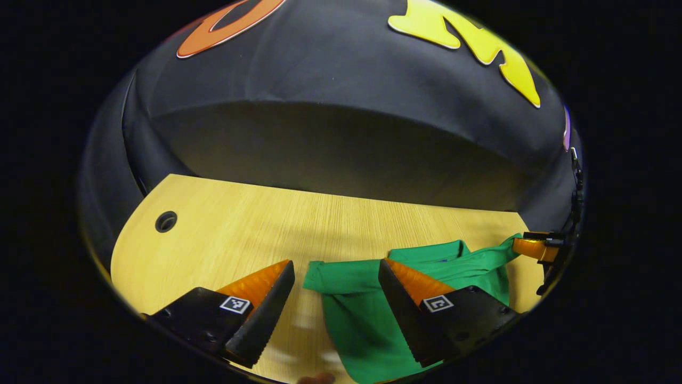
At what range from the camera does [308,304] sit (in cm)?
17.9

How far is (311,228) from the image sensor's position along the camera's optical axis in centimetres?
26.6

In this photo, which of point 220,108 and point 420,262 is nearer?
point 220,108

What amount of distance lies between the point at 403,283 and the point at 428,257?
0.571ft

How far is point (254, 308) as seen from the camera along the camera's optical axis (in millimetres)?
67

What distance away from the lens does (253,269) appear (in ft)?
0.658

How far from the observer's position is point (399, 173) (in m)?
0.266

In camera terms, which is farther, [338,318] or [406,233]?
[406,233]

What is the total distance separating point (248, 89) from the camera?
162mm

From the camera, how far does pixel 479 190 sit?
0.928 ft

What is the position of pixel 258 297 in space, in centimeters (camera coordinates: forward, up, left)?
(7.9, -7.3, 5.0)

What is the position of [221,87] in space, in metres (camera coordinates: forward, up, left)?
(0.150, 0.175, 0.169)

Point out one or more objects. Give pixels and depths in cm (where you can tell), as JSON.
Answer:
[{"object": "green shirt", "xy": [362, 330]}, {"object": "light wooden table", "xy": [229, 234], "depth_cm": 23.1}]

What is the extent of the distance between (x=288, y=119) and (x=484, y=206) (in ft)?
1.610

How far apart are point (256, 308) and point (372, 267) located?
17.6 centimetres

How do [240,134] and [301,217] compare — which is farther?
[301,217]

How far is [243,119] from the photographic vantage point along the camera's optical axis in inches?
7.69

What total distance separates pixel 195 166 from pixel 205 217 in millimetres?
136
